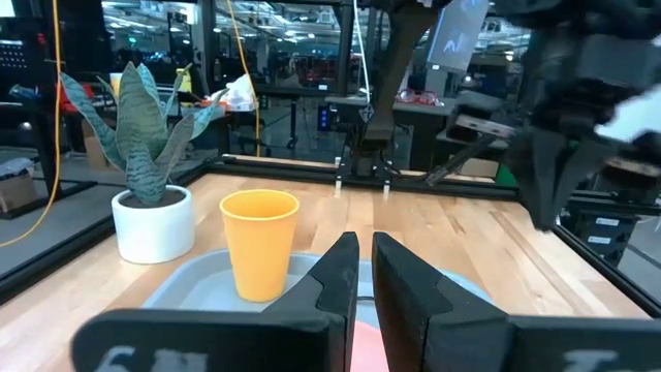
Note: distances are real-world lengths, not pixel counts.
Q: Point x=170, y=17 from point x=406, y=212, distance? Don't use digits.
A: Three hundred seventy-three centimetres
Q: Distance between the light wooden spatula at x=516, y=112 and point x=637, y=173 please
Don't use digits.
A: Not visible
